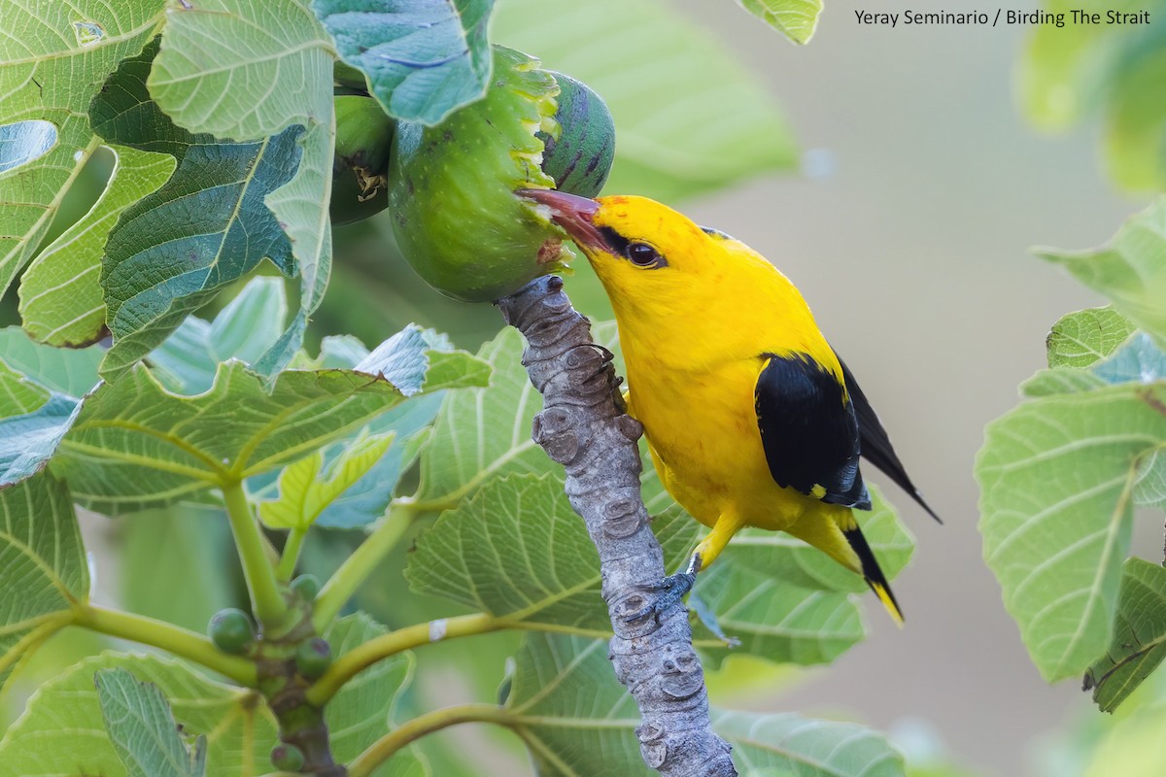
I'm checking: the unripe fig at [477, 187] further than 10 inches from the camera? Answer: yes
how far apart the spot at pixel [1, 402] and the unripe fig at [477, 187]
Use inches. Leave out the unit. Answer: 6.9
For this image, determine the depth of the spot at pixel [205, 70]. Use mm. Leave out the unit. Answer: 465
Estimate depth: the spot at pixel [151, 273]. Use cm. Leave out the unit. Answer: 50.2
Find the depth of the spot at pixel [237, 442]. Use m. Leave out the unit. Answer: 0.549
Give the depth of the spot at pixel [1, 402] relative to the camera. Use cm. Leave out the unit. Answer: 55.9
